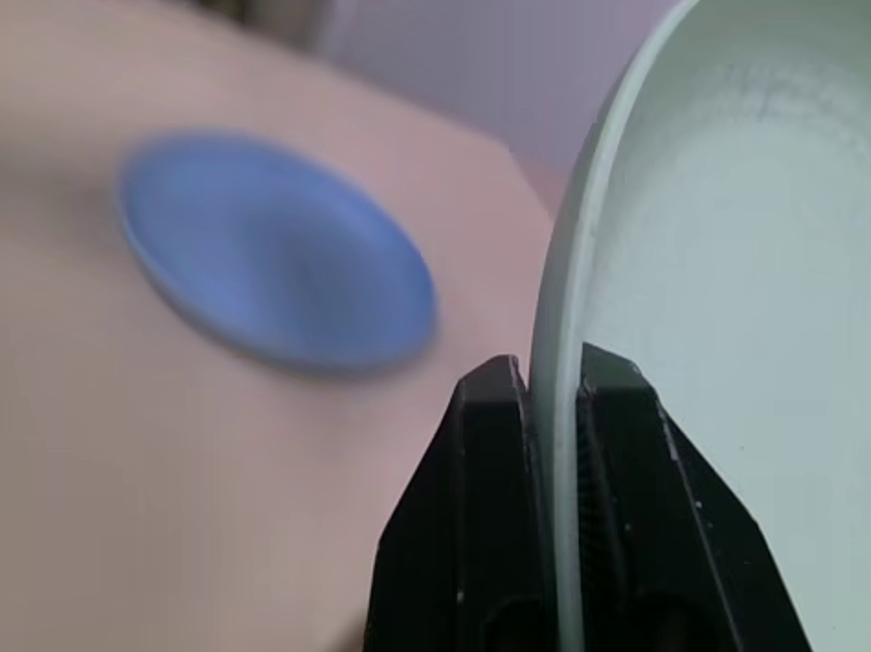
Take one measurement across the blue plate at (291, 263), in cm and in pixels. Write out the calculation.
True span ~ 19.9 cm
Endpoints: (121, 178), (432, 334)
Apparent span = sqrt((432 - 121)**2 + (334 - 178)**2) = 348 px
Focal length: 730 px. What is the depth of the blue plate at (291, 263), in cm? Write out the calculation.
Distance = focal length * true span / apparent span = 730 * 19.9 / 348 = 41.7 cm
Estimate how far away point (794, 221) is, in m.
0.151
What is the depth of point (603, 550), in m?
0.065
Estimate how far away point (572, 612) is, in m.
0.068
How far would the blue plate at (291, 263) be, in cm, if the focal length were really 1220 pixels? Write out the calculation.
Distance = focal length * true span / apparent span = 1220 * 19.9 / 348 = 69.8 cm
